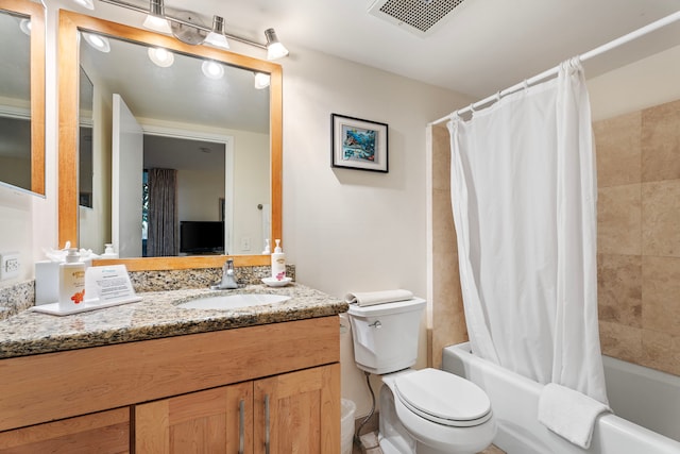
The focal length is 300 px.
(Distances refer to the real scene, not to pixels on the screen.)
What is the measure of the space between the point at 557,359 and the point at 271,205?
1554mm

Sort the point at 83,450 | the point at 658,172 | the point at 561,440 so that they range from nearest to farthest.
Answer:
1. the point at 83,450
2. the point at 561,440
3. the point at 658,172

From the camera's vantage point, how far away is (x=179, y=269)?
52.7 inches

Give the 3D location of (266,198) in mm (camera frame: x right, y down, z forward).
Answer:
(-384, -149, 1543)

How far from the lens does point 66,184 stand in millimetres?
1167

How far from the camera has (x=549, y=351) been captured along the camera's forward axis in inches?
57.7

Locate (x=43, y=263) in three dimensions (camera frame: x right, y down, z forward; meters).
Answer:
(-1.02, 0.12, 1.02)

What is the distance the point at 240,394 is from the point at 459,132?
5.92 feet

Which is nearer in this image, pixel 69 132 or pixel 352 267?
pixel 69 132

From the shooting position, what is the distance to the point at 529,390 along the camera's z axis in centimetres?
142

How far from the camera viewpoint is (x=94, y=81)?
125 centimetres

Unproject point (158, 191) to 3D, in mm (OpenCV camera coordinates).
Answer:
(-812, -157, 1331)

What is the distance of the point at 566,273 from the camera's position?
1.30 m

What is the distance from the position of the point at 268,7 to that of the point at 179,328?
1392mm

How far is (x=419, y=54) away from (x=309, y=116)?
2.42 ft

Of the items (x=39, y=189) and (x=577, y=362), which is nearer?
(x=39, y=189)

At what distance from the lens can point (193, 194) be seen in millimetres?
1388

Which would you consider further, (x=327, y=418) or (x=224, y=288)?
(x=224, y=288)

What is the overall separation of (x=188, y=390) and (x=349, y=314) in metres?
0.95

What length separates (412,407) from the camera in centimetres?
126

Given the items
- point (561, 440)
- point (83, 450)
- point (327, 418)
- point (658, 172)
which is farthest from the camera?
point (658, 172)

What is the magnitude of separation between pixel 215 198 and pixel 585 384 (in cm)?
185

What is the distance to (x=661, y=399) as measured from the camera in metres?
1.52
